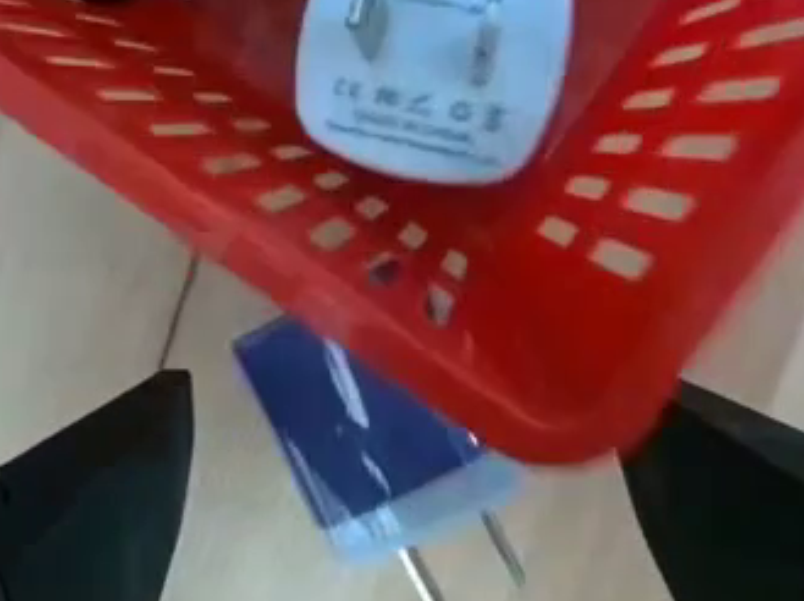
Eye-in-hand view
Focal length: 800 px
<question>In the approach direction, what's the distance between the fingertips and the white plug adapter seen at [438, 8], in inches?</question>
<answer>0.3 inches</answer>
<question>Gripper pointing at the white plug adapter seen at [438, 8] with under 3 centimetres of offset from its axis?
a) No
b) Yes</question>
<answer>a)</answer>
